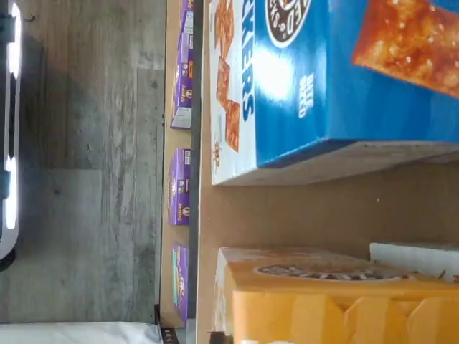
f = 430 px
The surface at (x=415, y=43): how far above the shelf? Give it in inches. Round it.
Approx. 9 inches.

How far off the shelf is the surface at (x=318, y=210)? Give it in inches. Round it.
Approx. 0 inches.

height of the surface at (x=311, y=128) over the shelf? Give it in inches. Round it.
Approx. 8 inches.

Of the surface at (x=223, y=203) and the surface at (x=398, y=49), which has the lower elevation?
The surface at (x=223, y=203).

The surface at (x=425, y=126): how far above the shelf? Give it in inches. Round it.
Approx. 8 inches.

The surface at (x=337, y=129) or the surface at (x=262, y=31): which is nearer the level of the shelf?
The surface at (x=262, y=31).

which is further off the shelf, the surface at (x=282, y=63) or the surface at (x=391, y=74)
The surface at (x=391, y=74).

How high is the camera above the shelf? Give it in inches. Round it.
Approx. 13 inches.

